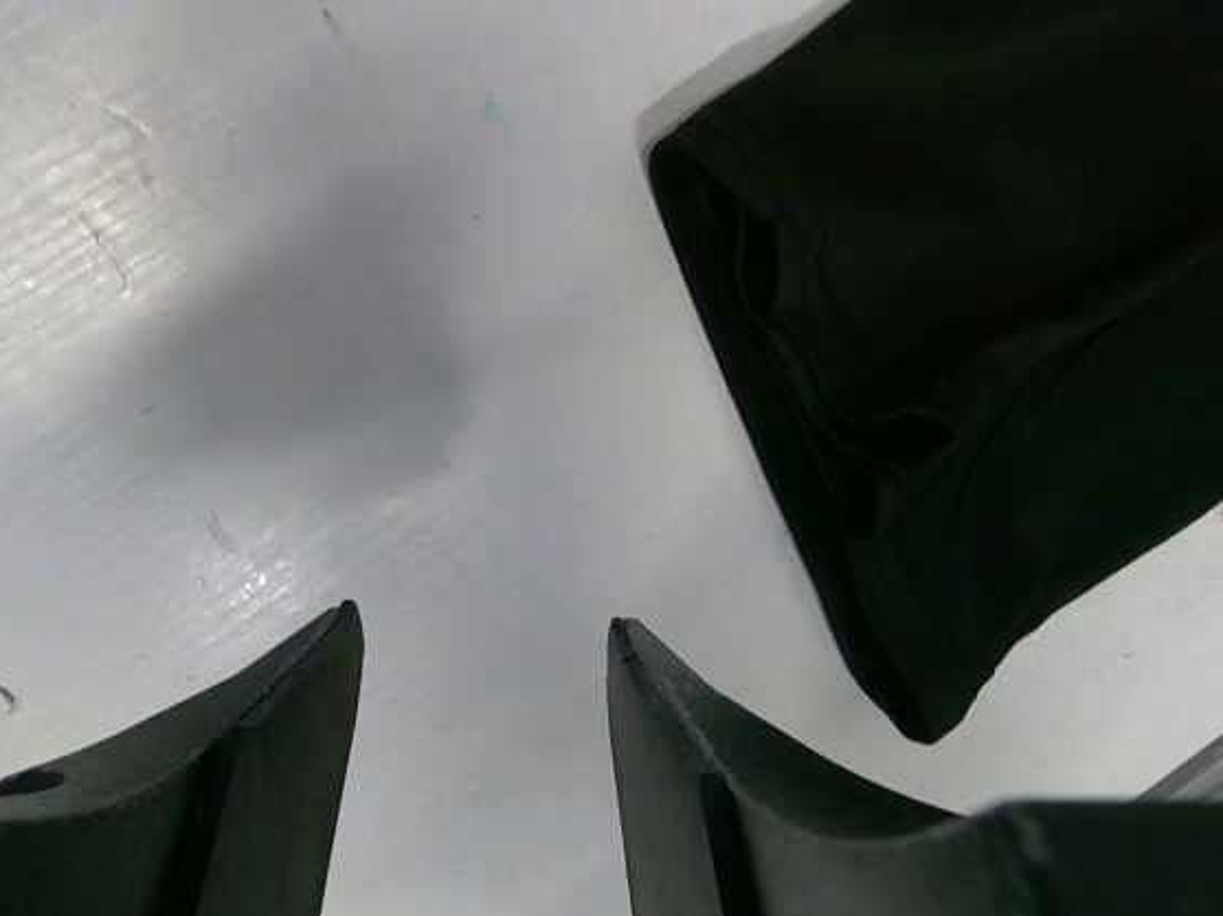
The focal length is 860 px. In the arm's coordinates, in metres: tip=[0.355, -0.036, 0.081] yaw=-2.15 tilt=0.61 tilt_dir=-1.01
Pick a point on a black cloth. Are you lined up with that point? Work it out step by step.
Black cloth: pixel (947, 220)
Spot straight below the gripper: (416, 510)
Error right in the image ≈ 0.143 m
Error up in the image ≈ 0.071 m
Image right, in the arm's axes = (cos(yaw), sin(yaw)) = (cos(-2.15), sin(-2.15)) = (-0.547, -0.837)
Image up, in the arm's axes = (-sin(yaw), cos(yaw)) = (0.837, -0.547)
Move = error right * image right + error up * image up = 0.143 * (-0.547, -0.837) + 0.071 * (0.837, -0.547) = (-0.019, -0.159) m
New position = tip + move = (0.355, -0.036) + (-0.019, -0.159) = (0.336, -0.195) m
Distance to move = sqrt((-0.019)^2 + (-0.159)^2) = 0.160 m
Lined up (within 0.02 m)? 0.160 >= 0.02, so no
